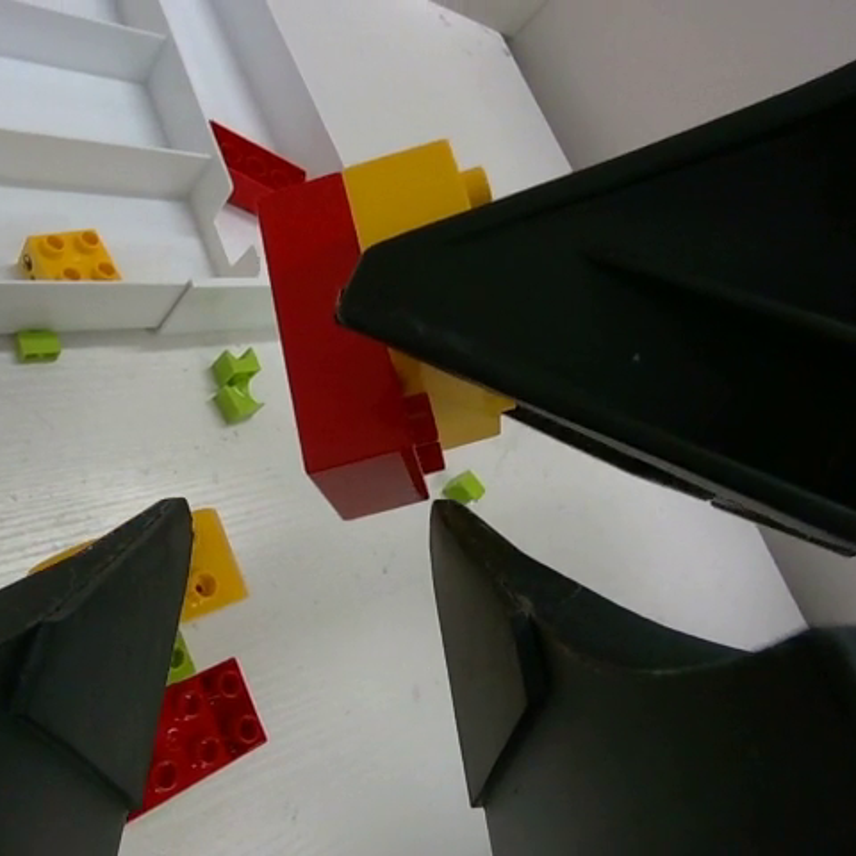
Input: Which gripper side, right or left, should face the yellow brick near (75,257) for a sideways push, as the camera sees it?
Output: Left.
Input: A rangefinder aimed at the yellow brick near (75,257) accidentally measured the long red plastic brick near (361,459) instead. Is the resulting reading for the yellow brick near (75,257) too high or too low?
Output: Too low.
Input: If a radar at the camera scanned the scene, which of the yellow brick near (75,257) or the long red plastic brick near (361,459) would give the shorter echo delay?
Output: The long red plastic brick.
Input: To grab the yellow brick near (75,257) from the side while staying clear of the long red plastic brick near (361,459), approach from its right or left side, camera's view?
Output: Left.
